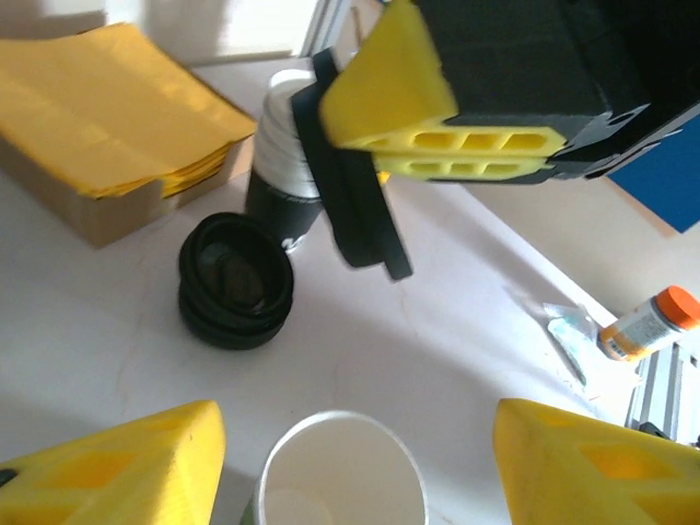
How far apart are the fingertips and the cup at (339, 469) in m? Answer: 0.174
